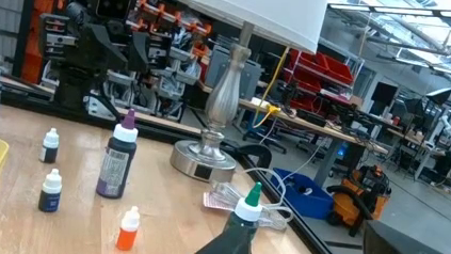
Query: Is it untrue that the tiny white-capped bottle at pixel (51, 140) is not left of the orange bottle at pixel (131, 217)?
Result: yes
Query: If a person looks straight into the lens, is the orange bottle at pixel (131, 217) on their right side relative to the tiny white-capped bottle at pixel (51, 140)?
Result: no
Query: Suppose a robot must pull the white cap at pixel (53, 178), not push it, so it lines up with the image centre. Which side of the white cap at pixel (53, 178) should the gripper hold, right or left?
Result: right
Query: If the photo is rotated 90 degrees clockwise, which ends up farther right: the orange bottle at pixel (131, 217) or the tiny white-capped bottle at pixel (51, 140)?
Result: the tiny white-capped bottle
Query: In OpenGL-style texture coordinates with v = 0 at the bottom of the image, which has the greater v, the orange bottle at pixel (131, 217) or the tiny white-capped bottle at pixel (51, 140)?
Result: the tiny white-capped bottle
